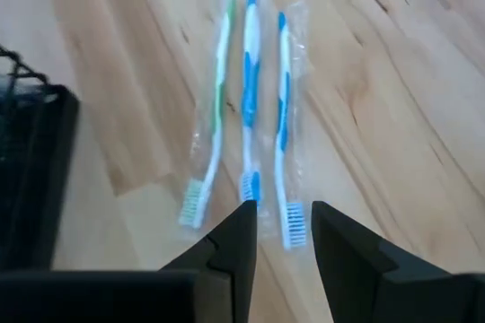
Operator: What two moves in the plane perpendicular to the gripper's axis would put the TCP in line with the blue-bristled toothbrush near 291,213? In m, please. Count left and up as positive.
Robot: (-0.012, -0.042)
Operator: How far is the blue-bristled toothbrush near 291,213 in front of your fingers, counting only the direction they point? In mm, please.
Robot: 70
